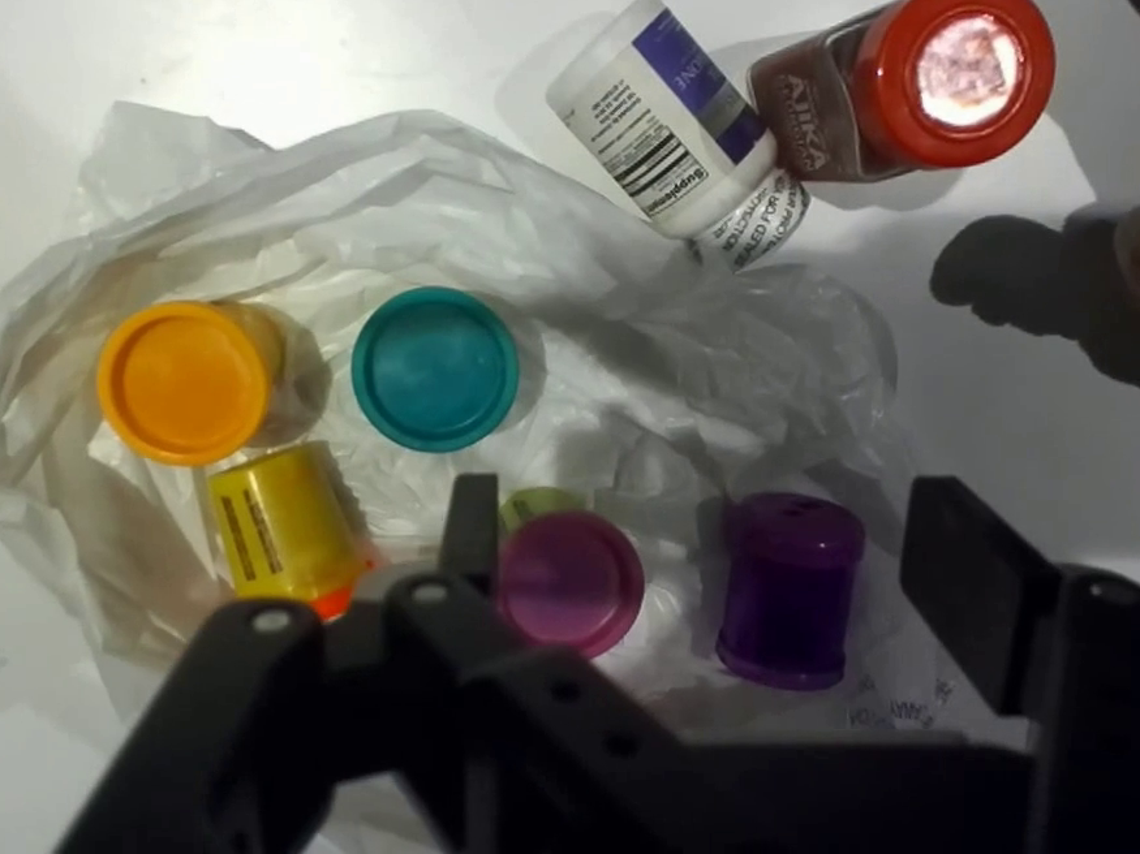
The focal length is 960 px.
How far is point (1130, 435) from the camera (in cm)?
36.2
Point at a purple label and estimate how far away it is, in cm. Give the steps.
Position in the image: (667, 48)
Edge pixels: (649, 25), (752, 147)
Size in the image = sqrt((752 - 649)^2 + (147 - 25)^2) = 160 px
True size: about 4.7 cm
Depth = focal length * true size / size in the image = 960 * 4.7 / 160 = 28.2 cm
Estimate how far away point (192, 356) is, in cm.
29.1
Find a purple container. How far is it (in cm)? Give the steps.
Position in the image: (795, 533)
Edge pixels: (786, 687), (795, 494)
Size in the image = sqrt((795 - 786)^2 + (687 - 494)^2) = 193 px
True size: about 6.8 cm
Depth = focal length * true size / size in the image = 960 * 6.8 / 193 = 33.8 cm
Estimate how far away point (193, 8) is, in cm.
31.5
